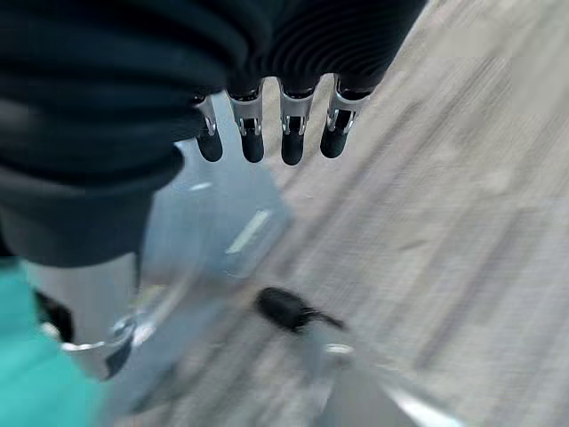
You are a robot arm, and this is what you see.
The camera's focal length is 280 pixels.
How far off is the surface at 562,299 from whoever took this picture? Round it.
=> 0.55m
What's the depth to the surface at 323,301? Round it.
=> 0.63m
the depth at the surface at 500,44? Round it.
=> 0.75m
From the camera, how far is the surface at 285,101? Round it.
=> 0.13m
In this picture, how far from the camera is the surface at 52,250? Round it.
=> 0.08m
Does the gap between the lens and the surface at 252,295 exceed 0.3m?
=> Yes
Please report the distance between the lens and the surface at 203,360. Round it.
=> 0.63m
